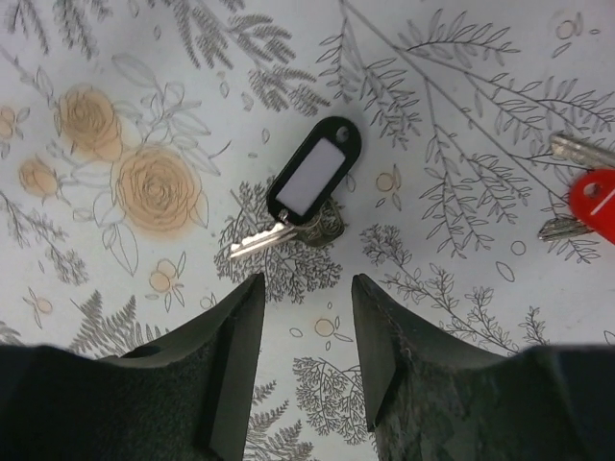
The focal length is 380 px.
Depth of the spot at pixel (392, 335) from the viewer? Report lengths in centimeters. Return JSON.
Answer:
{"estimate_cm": 8.6}
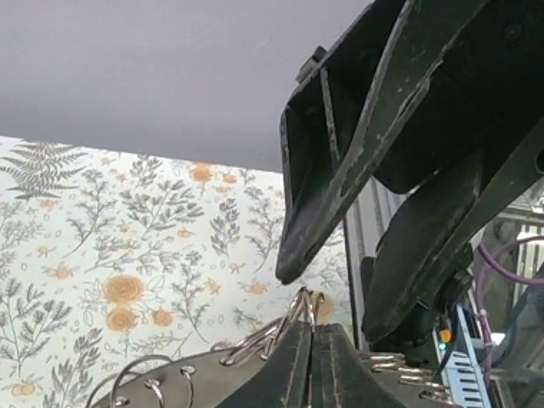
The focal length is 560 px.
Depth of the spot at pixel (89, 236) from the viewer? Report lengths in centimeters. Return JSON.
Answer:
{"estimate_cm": 63.8}
